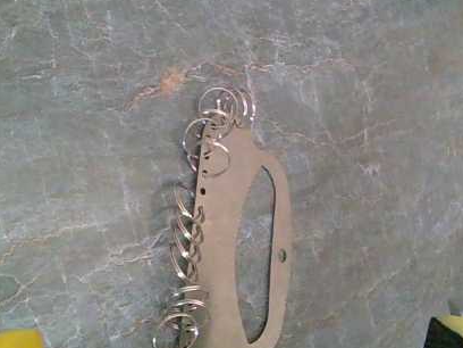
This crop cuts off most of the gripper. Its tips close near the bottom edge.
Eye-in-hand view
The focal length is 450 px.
| lateral move to align with the plate at pixel (230, 278) (centimeters) | left: 0.1 |
| forward distance from fingertips along the tool axis to the plate at pixel (230, 278) (centimeters) | 13.0 |
